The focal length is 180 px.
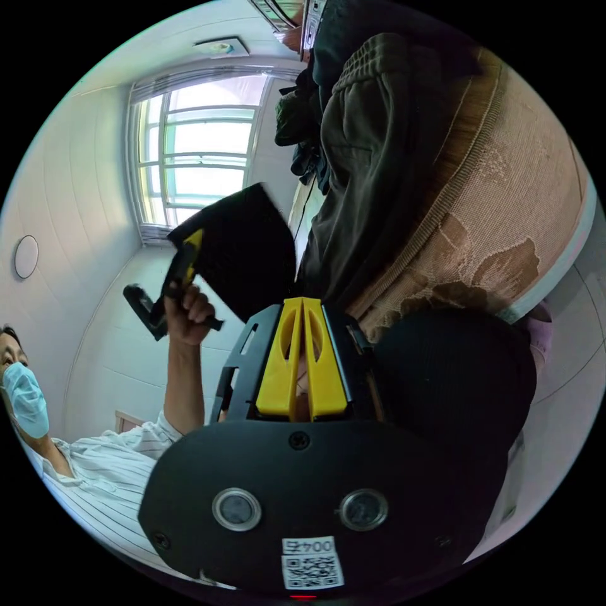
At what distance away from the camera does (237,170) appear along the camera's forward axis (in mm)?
2098

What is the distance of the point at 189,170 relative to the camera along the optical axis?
1.853 m

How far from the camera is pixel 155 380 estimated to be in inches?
66.62

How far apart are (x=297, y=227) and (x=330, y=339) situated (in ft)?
3.649

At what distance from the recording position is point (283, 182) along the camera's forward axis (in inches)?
92.67

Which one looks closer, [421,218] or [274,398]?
[274,398]

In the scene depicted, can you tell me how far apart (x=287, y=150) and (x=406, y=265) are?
2787 mm

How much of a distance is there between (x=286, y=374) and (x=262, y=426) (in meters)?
0.027

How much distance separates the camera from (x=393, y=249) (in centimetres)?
18.2

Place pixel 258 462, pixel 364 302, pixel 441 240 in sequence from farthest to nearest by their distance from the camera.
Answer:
pixel 364 302
pixel 441 240
pixel 258 462

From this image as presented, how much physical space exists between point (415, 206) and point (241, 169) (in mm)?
2965

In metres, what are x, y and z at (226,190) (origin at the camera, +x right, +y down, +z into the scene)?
(-1.313, -1.977, 2.385)

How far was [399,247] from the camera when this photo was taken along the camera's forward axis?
17.5 cm

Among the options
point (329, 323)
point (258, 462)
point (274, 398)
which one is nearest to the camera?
point (258, 462)

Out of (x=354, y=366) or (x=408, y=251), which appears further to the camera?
(x=408, y=251)

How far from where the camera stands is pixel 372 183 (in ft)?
0.476

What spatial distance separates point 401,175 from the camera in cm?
12.3

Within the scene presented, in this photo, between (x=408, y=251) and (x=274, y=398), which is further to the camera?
(x=408, y=251)

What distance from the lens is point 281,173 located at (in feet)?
7.310

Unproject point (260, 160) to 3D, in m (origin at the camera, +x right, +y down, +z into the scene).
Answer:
(-0.640, -2.123, 1.956)

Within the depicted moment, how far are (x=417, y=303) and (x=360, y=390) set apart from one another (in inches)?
6.81

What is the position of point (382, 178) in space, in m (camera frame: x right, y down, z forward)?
(0.075, -0.126, 0.134)

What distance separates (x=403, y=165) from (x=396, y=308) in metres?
0.163
